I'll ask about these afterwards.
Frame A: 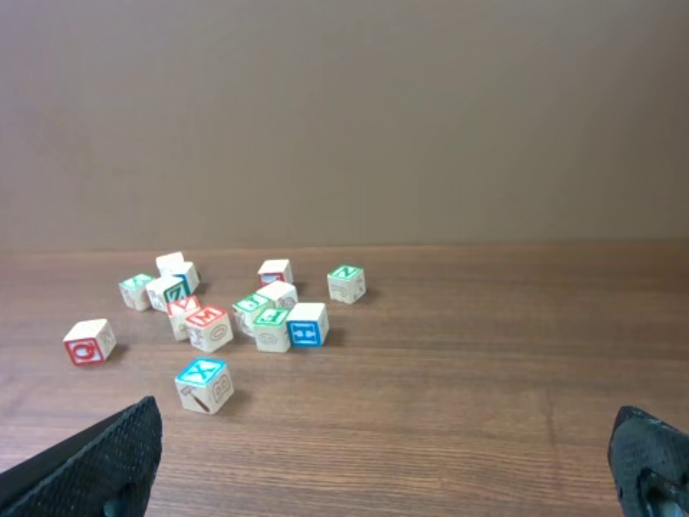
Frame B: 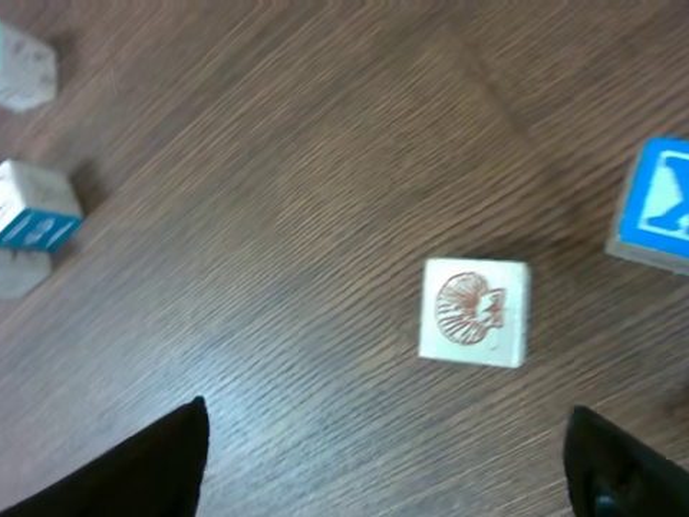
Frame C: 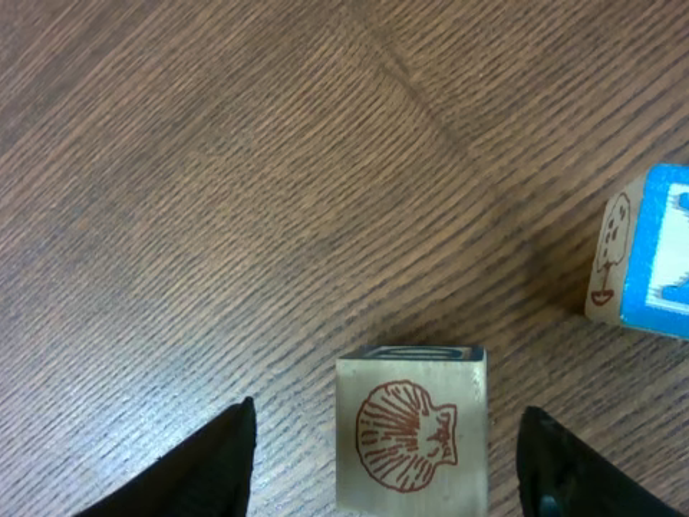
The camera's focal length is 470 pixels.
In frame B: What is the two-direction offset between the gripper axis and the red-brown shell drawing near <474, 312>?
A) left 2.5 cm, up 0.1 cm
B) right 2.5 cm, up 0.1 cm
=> B)
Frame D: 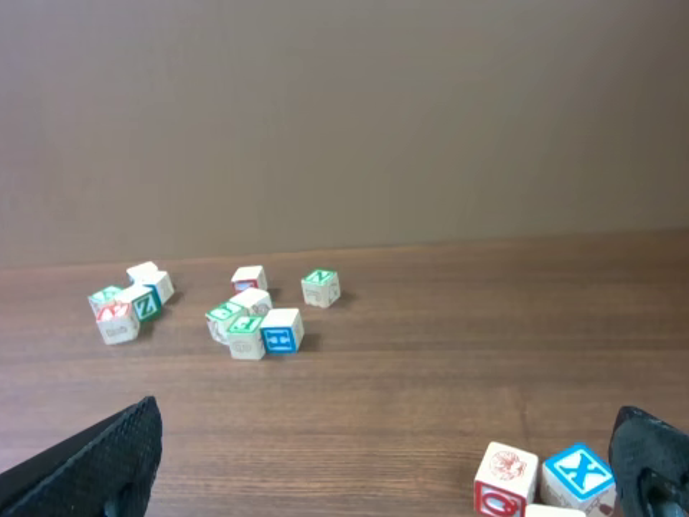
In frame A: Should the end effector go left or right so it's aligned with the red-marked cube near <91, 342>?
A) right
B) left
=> B)
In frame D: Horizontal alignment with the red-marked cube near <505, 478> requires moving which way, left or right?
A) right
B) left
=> A)
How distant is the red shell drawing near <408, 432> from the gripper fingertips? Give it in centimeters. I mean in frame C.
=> 0.8 cm
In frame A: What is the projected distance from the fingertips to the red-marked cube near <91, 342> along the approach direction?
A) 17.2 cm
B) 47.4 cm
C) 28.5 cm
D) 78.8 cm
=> C)
